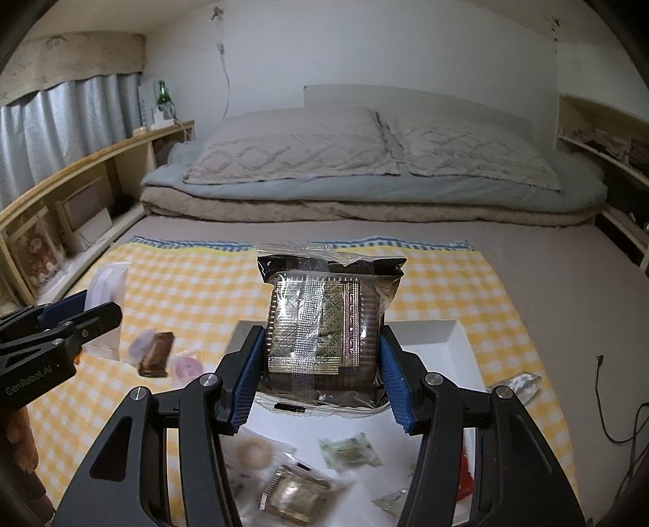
So how far away from us is the point at <385, 424> in this picture, in millimetres? About 241 mm
Distance from camera: which is greater, the point at <486, 246> or the point at <522, 315>? The point at <486, 246>
Of the two, the point at <409, 447> and the point at <243, 161>, which one is farther back? The point at <243, 161>
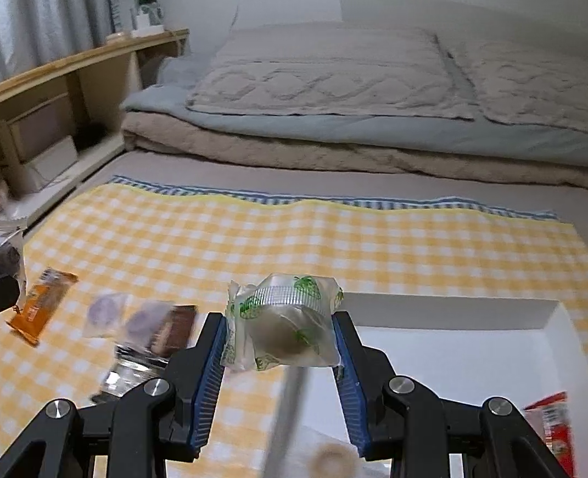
So how far away from us is the point at <230, 248> in this picture, in millimetres? About 492 mm
Distance from camera: which is greater, the point at <283, 335> or the point at <261, 411>? The point at <261, 411>
Of the two, the point at <28, 326> and the point at <284, 348>, which one is farther back? The point at <28, 326>
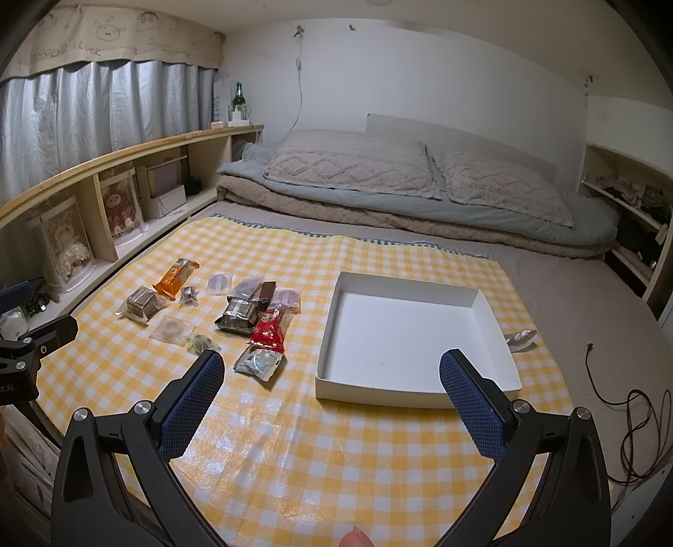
So how far away from us is the point at <462, 367> in this picture, in millimetres? About 89 mm
Distance from camera: which is greater, the point at <397, 144> or the point at <381, 232>? The point at <397, 144>
Of the two, the point at <372, 99> and the point at <133, 153>, which one is farther back? The point at <372, 99>
